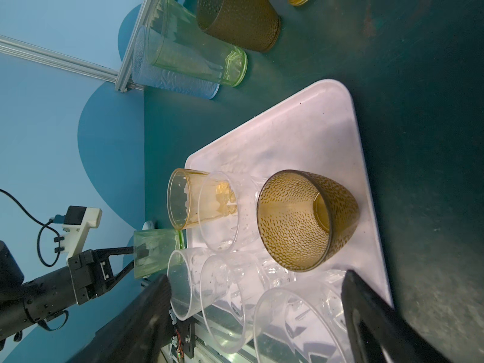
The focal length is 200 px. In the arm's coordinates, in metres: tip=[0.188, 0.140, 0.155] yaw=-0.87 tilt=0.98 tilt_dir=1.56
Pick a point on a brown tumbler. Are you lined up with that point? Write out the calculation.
Brown tumbler: pixel (240, 21)
Spot straight below the gripper: (327, 251)
Offset right in the picture ≈ -0.102 m
Offset up in the picture ≈ 0.227 m
Picture right, in the arm's axes = (cos(yaw), sin(yaw)) = (cos(-0.87), sin(-0.87)) = (0.645, -0.764)
Picture up, in the arm's axes = (-sin(yaw), cos(yaw)) = (0.764, 0.645)
Move = offset right * picture right + offset up * picture up = -0.102 * (0.645, -0.764) + 0.227 * (0.764, 0.645) = (0.108, 0.224) m
New position = tip + move = (0.188, 0.140) + (0.108, 0.224) = (0.296, 0.364) m
Distance to move = sqrt(0.108^2 + 0.224^2) = 0.249 m
Lined up (within 0.02 m)? 0.249 >= 0.02, so no
